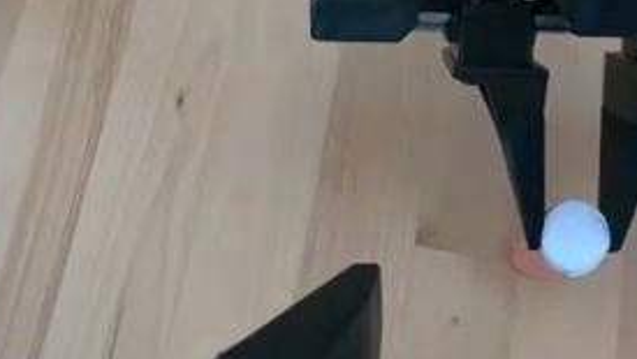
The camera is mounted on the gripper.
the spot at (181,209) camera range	33.3cm
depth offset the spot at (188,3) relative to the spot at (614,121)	9.6cm
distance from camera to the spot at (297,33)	34.8cm
